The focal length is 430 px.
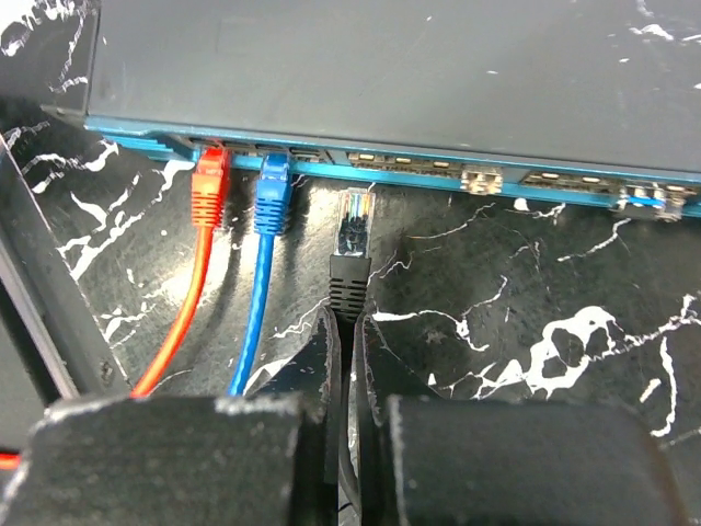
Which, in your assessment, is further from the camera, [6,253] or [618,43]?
[6,253]

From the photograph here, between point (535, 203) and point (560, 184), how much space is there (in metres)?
0.02

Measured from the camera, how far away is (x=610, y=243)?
175 millimetres

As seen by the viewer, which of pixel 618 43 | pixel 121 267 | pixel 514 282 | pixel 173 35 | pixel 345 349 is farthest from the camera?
pixel 121 267

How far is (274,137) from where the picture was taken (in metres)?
0.15

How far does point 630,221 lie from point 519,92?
7.8 centimetres

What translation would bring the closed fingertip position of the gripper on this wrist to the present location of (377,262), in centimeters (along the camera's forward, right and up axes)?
(3.9, 1.2, 2.2)

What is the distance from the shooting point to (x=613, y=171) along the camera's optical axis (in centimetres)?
13.5

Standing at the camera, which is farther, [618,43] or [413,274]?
[413,274]

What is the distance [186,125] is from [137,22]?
0.04 m

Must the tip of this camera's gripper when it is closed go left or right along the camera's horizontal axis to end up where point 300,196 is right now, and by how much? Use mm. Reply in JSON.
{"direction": "left", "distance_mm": 23}

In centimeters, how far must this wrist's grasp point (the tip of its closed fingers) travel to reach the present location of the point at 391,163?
6.5

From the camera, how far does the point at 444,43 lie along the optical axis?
0.14 m

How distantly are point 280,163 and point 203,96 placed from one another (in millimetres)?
37

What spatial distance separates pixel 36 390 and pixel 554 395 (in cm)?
24.1

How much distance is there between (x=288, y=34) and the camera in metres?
0.15

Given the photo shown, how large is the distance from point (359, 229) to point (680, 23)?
0.392 feet

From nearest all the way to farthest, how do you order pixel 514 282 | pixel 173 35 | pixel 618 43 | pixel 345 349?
1. pixel 345 349
2. pixel 618 43
3. pixel 173 35
4. pixel 514 282

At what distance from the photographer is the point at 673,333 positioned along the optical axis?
171 mm

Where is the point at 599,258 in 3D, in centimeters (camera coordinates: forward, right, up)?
(17.5, 10.1, 0.4)

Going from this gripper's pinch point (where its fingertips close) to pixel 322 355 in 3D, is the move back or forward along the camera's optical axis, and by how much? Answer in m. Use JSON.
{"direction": "back", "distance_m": 0.048}

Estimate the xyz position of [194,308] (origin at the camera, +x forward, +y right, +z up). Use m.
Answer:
(0.181, -0.068, -0.017)

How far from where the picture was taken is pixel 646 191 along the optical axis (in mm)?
144

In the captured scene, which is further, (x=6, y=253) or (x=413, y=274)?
(x=6, y=253)

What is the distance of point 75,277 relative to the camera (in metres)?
0.21

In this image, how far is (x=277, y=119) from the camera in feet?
0.49

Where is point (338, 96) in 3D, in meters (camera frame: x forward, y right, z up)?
(0.147, -0.005, 0.059)
